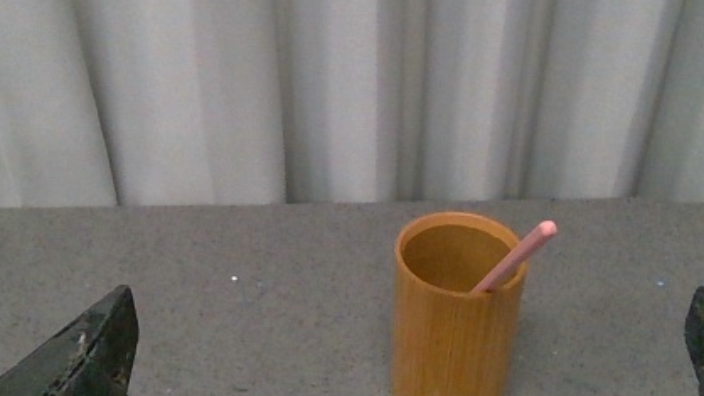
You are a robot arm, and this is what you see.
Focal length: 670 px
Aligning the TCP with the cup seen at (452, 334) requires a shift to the right.
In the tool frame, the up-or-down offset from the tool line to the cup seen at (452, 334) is twenty-two centimetres down.
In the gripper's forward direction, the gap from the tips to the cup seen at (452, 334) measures twenty-two centimetres.
